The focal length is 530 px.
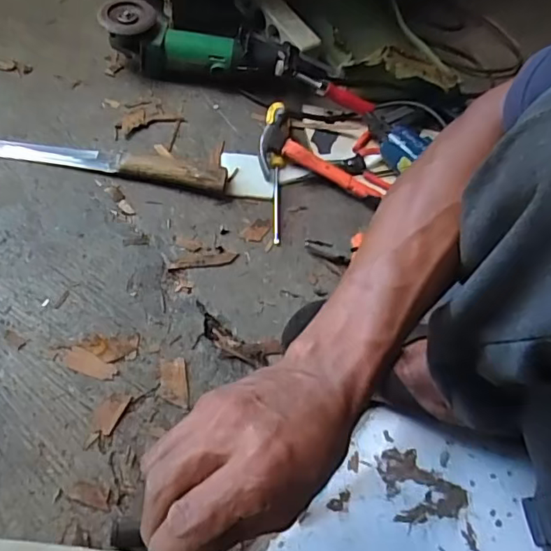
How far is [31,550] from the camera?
0.286 meters

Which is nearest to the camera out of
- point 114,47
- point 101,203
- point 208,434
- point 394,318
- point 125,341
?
point 208,434

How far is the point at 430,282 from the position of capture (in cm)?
36.9

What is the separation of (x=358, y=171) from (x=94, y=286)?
15.37 inches

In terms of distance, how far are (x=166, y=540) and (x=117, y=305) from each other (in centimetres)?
35.3

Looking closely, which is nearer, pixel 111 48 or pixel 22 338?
pixel 22 338

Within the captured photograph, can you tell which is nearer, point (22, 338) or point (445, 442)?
point (22, 338)

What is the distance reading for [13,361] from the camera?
54.6cm

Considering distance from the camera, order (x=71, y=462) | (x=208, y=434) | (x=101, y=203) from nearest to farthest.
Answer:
(x=208, y=434) < (x=71, y=462) < (x=101, y=203)

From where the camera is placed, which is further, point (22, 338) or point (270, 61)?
point (270, 61)

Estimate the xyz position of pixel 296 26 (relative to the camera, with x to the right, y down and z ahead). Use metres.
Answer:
(0.034, -0.386, 0.788)

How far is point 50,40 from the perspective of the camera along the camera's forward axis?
0.746m

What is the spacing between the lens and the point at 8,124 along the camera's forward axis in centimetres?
65.5

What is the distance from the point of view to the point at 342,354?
13.76 inches

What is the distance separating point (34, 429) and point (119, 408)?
85 mm

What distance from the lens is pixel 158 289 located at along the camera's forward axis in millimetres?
618

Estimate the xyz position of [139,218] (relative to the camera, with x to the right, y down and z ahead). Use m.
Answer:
(-0.172, -0.072, 0.650)

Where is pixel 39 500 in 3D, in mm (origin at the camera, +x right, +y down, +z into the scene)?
(-222, 207, 507)

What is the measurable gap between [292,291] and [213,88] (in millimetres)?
334

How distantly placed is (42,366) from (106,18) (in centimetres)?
47.5

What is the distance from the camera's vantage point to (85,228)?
0.629 meters

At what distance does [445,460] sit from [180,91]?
566mm

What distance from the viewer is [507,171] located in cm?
28.9
